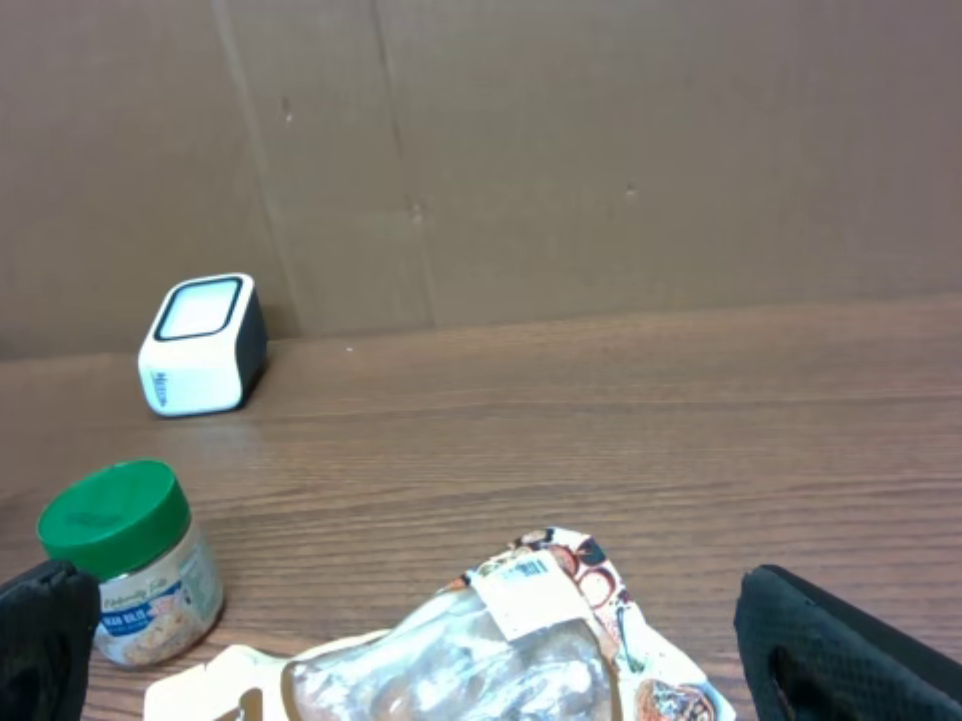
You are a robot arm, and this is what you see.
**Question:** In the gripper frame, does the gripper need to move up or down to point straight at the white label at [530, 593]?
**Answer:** down

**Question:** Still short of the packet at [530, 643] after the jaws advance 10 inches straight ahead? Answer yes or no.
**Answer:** no

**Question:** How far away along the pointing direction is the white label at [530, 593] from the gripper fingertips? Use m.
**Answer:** 0.144

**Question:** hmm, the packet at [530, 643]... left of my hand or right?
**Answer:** right

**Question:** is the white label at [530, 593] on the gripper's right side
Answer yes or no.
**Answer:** yes

